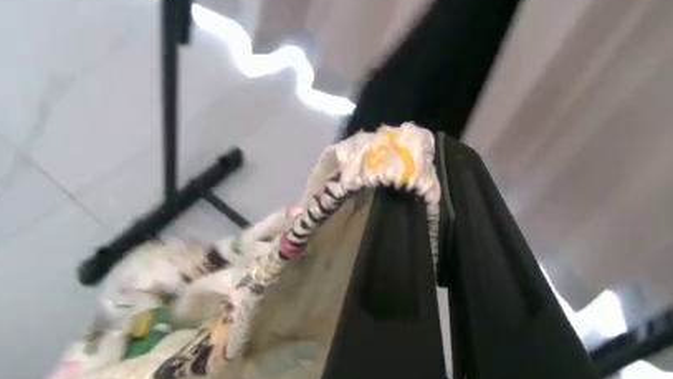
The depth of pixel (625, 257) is 1034 mm.
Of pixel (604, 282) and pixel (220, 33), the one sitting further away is pixel (220, 33).
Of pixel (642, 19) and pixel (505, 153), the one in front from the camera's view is pixel (642, 19).
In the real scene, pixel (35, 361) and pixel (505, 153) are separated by 892 mm, point to point.
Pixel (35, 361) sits 889 mm from the camera.
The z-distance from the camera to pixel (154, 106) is 1178 mm.
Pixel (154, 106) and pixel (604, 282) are 1036 mm apart.
